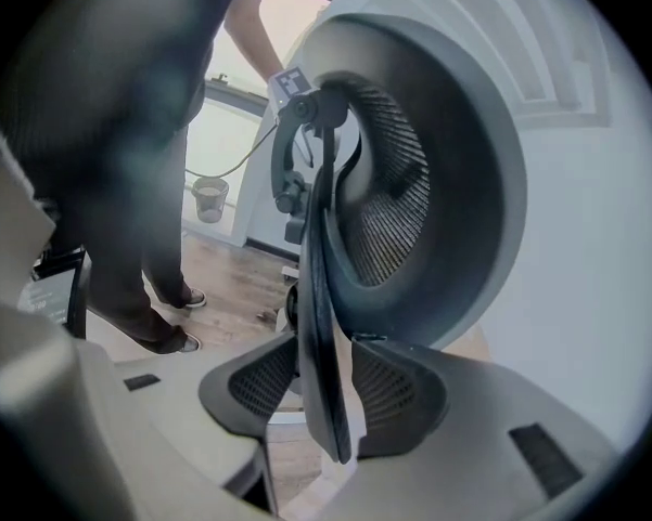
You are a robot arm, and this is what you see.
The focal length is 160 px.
1. Give the depth of the spot at (269, 327) relative to the camera. Tell me briefly.
The depth is 107.7 cm.
2. Can you estimate how far the spot at (238, 180) is from the spot at (238, 289)? Tell me briefly.
Around 89.2 cm.
3. Length of the straight line joining the spot at (269, 327) and the spot at (260, 277)? Tell me briefly.
Somewhere around 40.2 cm.
4. Distance of the spot at (193, 277) from the lens? Tell me briefly.
The spot at (193, 277) sits about 94.8 cm away.
5. If I'm looking through this camera, how far away is the spot at (194, 193)? Tell me briefly.
Approximately 88.2 cm.
6. The spot at (238, 289) is how far from the camera? Tell me briefly.
Looks like 110.0 cm.
7. Does the spot at (191, 275) sit beyond the 38 cm mark from the camera? Reply YES or NO.
YES
8. What's the distance to the spot at (260, 277) from the camera position? Tell me briefly.
Maybe 126.0 cm.
